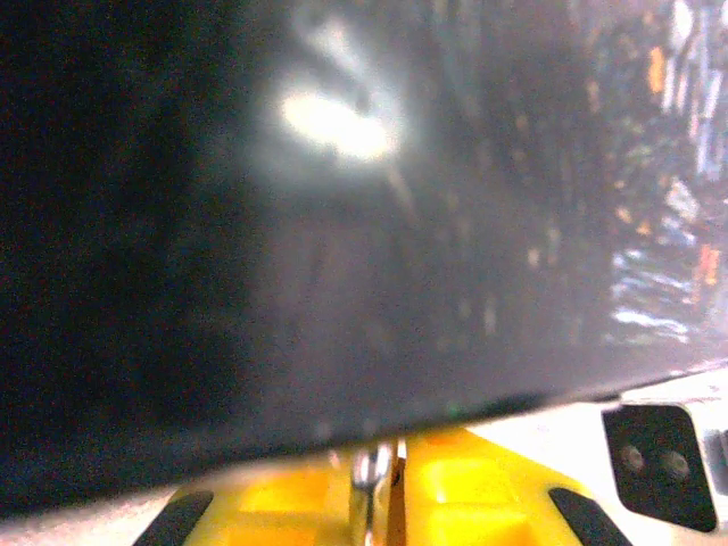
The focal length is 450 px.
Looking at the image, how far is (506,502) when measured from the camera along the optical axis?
2.31 inches

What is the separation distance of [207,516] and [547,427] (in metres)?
0.201

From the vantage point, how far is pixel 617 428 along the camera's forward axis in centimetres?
17.8

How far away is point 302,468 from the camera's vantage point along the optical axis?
69 mm

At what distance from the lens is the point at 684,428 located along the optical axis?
0.154 m

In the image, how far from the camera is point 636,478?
0.558ft

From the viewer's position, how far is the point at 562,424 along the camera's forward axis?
229 millimetres

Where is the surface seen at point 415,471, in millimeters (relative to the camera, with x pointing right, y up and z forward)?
(7, -30, 67)

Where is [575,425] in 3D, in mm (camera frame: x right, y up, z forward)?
(111, -82, 239)

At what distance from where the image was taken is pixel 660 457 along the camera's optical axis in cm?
16.2

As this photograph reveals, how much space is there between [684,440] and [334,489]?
148 mm

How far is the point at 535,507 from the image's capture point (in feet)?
0.186

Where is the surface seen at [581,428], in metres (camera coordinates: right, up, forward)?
(0.118, -0.086, 0.245)

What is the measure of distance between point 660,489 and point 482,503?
14.6cm

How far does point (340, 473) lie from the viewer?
68 mm
